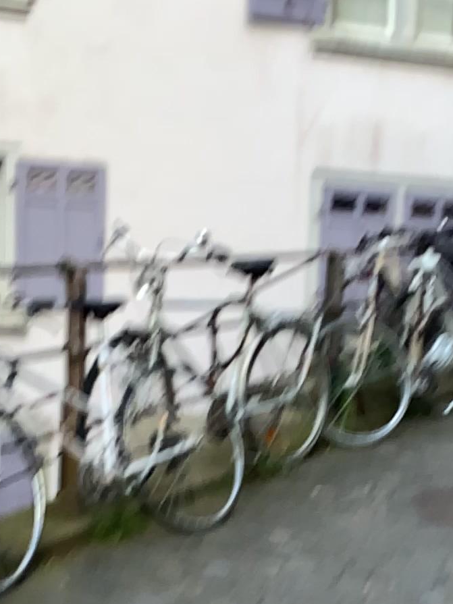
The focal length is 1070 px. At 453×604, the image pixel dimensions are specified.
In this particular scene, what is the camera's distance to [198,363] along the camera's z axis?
426 centimetres

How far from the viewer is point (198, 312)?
440 cm

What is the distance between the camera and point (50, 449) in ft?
12.2

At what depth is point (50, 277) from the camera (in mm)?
3999

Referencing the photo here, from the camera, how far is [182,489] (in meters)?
4.35

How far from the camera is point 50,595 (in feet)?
10.7

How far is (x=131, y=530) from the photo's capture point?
12.8 feet

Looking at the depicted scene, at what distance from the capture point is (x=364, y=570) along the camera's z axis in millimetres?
3555
